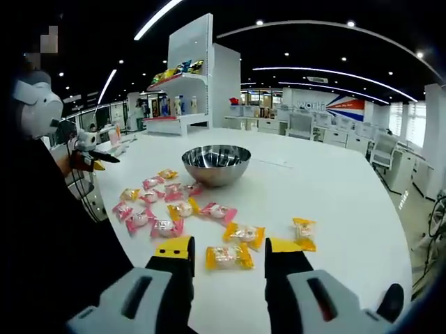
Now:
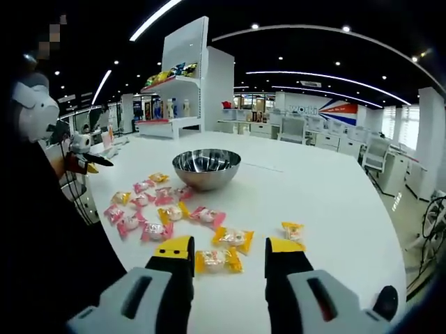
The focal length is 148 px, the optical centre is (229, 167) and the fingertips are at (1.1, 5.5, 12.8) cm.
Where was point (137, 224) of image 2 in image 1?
[146, 220]
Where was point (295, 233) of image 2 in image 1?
[306, 229]
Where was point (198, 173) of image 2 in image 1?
[208, 169]
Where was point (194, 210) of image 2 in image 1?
[205, 206]
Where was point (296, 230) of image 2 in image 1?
[307, 226]
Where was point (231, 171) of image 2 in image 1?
[241, 167]
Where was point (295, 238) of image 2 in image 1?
[306, 234]
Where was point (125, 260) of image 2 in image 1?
[133, 257]
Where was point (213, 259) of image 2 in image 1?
[224, 255]
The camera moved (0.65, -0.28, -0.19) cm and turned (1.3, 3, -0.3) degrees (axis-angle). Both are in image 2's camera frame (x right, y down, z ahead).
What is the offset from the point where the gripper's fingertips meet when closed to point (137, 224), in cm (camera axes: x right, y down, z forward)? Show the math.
In image 1: (146, 220)
Lens distortion: too large to triangulate
Depth ≈ 26.4 cm
Right of the camera ≈ -20.4 cm
Down from the camera ≈ 12.6 cm
From the fingertips = (right, down, depth) - fingertips = (-20.4, 12.6, 26.4) - (1.1, 5.5, 12.8) = (-21.5, 7.1, 13.6) cm
If I closed now, would that point be between the fingertips? no
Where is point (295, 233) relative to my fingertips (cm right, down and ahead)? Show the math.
In image 1: (306, 229)
Lens distortion: too large to triangulate
Depth ≈ 24.8 cm
Right of the camera ≈ 12.9 cm
Down from the camera ≈ 12.9 cm
From the fingertips = (right, down, depth) - fingertips = (12.9, 12.9, 24.8) - (1.1, 5.5, 12.8) = (11.8, 7.4, 12.0) cm
If I closed now, would that point be between the fingertips? no
